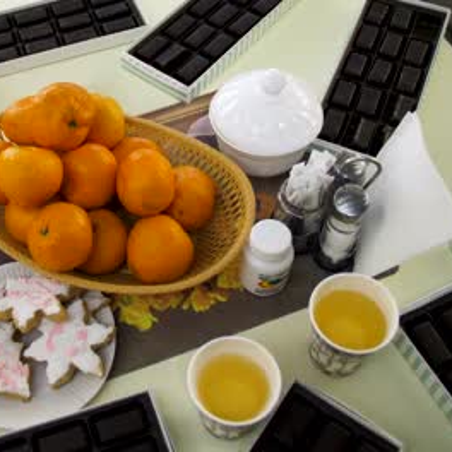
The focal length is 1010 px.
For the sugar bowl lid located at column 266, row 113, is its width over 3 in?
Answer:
Yes.
